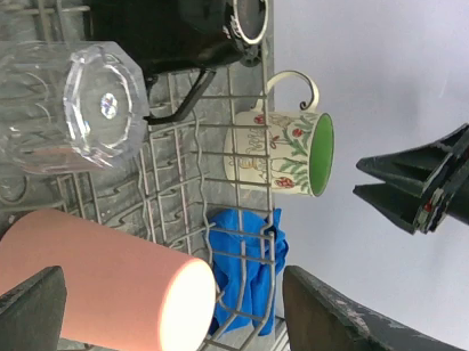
Which lies at a greater distance from the gripper's fingertips, the salmon-pink tumbler or the floral mug located at 299,149?
=> The floral mug.
I need the floral mug located at 299,149 at the black mug located at 189,11. Do I move it left or right in the picture?
=> Left.
Destination is the floral mug located at 299,149. Moving the black mug located at 189,11 there: closer to the camera or farther from the camera?
=> Farther.
Relative to the floral mug located at 299,149, is the black mug located at 189,11 up or down in the image?
=> Up.
